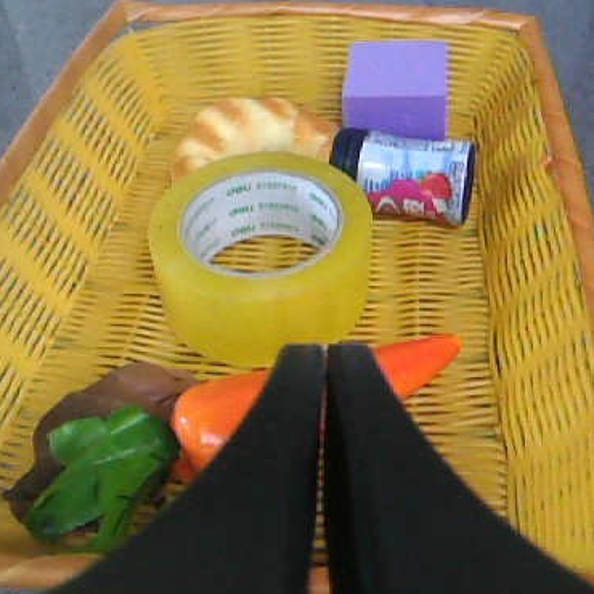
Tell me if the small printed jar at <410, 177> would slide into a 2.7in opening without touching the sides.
Yes.
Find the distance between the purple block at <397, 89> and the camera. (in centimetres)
45cm.
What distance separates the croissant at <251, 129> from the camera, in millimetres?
465mm.
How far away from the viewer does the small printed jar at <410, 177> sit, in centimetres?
42cm.
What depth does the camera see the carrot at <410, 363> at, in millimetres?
351mm.
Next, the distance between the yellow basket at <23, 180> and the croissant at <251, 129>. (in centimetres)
13cm.
